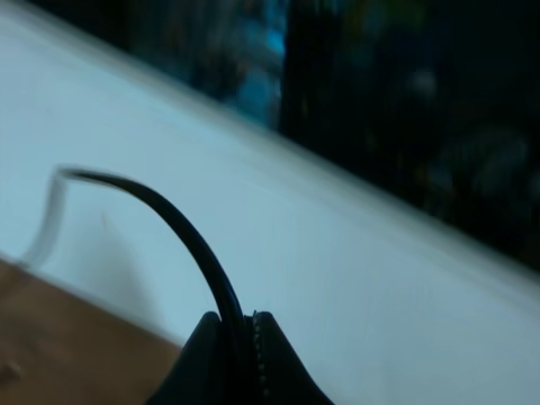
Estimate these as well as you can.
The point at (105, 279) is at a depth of 568 mm.
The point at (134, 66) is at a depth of 450 mm.
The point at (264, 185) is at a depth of 473 mm.
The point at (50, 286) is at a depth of 563 mm.
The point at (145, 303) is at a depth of 582 mm.
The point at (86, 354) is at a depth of 510 mm.
